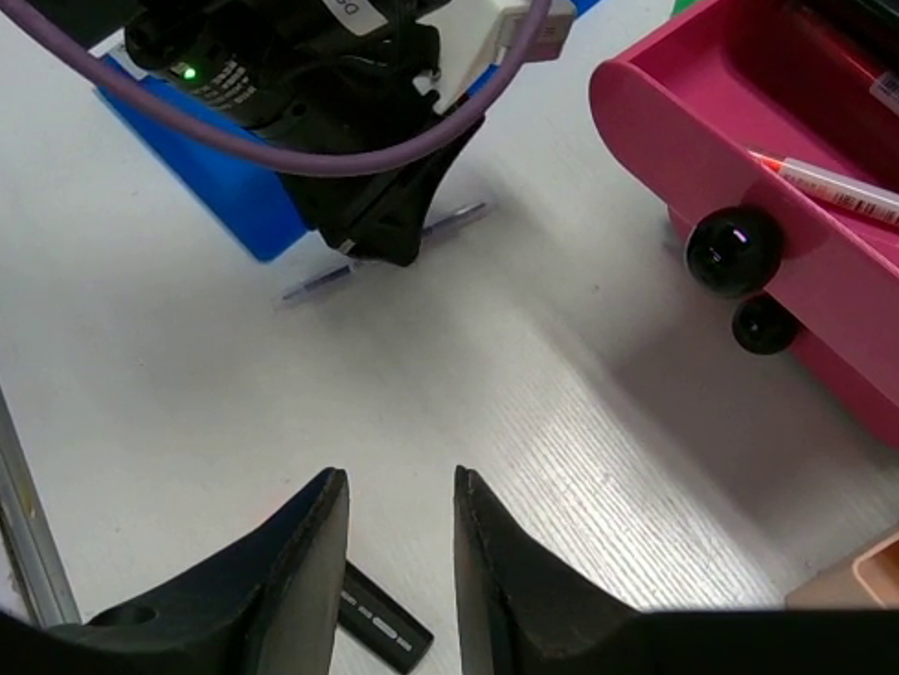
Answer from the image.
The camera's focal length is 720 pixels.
Query: How wide must the gripper open to fit around the round black knob at (734, 247)?
A: 0.019 m
B: 0.071 m
C: 0.029 m
D: 0.045 m
Result: C
